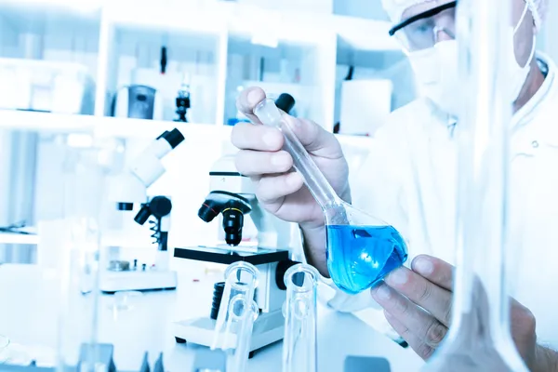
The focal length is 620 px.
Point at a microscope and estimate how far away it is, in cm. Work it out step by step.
Location: (231, 251)
Opposite edges: (232, 156), (251, 355)
Size in pixels = sqrt((251 - 232)**2 + (355 - 156)**2) = 200 px
Actual size ~ 31.0 cm
Distance from the camera = focal length * actual size / size in pixels = 620 * 31.0 / 200 = 96.1 cm
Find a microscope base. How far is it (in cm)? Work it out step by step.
Location: (206, 328)
Opposite edges: (174, 332), (284, 328)
Size in pixels = sqrt((284 - 174)**2 + (332 - 328)**2) = 110 px
Actual size ~ 14.2 cm
Distance from the camera = focal length * actual size / size in pixels = 620 * 14.2 / 110 = 80.0 cm
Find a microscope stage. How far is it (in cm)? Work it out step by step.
Location: (232, 255)
Opposite edges: (174, 253), (288, 257)
Size in pixels = sqrt((288 - 174)**2 + (257 - 253)**2) = 114 px
Actual size ~ 16.3 cm
Distance from the camera = focal length * actual size / size in pixels = 620 * 16.3 / 114 = 88.6 cm
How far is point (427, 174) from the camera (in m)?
1.164
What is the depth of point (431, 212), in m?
1.141
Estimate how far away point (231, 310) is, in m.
0.574
